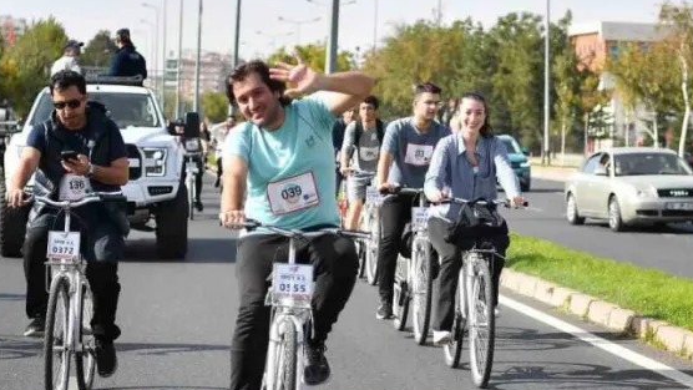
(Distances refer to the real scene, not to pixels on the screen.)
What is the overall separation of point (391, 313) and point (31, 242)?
466 centimetres

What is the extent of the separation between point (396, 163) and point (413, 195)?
27 cm

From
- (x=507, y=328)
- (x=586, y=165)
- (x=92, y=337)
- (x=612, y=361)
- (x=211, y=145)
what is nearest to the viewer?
(x=92, y=337)

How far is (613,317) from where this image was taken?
41.8 ft

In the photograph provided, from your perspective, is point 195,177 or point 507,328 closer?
point 507,328

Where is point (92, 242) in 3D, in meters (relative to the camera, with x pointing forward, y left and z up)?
(8.80, 1.34, -0.25)

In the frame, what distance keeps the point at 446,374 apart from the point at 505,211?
23.7 m

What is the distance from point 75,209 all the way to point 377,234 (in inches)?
266

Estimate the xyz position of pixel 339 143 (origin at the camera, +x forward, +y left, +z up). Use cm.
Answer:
(1896, 8, 59)

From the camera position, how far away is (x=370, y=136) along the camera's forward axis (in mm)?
15207

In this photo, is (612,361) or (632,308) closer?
(612,361)

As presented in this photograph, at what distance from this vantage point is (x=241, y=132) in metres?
6.97

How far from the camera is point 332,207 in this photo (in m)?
7.05

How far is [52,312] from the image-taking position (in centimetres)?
820

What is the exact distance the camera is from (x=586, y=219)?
30.4 metres

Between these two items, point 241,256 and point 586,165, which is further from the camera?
point 586,165

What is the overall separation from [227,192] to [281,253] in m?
0.37

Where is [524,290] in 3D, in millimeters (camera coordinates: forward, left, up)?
(15927, -1731, -936)

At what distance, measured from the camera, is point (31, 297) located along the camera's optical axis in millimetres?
9362

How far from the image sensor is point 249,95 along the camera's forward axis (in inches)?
271

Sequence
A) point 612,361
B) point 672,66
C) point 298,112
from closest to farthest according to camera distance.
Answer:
point 298,112 → point 612,361 → point 672,66

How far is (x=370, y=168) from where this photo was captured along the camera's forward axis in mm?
15175

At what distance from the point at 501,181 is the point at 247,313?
151 inches
